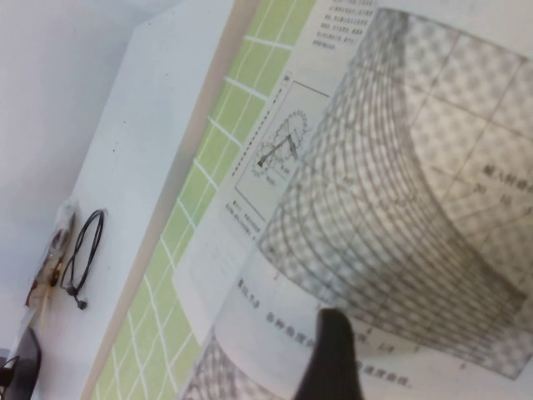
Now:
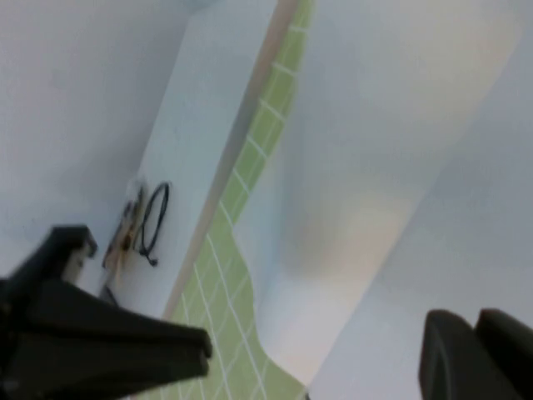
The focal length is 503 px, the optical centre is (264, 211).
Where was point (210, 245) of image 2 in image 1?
[147, 290]
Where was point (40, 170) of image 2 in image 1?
out of view
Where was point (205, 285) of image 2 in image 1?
[139, 340]
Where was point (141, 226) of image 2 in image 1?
[72, 259]
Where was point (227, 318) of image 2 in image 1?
[165, 388]
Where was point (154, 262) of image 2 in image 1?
[83, 304]
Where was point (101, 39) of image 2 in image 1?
[31, 50]
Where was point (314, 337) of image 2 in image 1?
out of view
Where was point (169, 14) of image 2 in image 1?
[110, 27]
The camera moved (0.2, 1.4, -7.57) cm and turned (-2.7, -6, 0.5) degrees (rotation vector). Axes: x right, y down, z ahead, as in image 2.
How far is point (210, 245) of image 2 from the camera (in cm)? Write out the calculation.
In image 1: (147, 290)
Lens distortion: small
Corrected for the turn = (147, 290) rotated by (2.7, 6, -0.5) degrees = (203, 265)
Disparity in y = 265 - 245 = 20 px
Pixels from centre = 265 - 211 = 54 px
Depth = (focal length * move down - pixels from centre * move ahead) / disparity = (503 * 1.4 - 54 * (-7.57)) / 20 = (704.2 - (-408.78)) / 20 = 1112.98 / 20 = 55.6 cm
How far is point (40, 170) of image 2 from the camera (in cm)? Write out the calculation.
In image 1: out of view, so can't triangulate
Estimated depth: about 107.8 cm
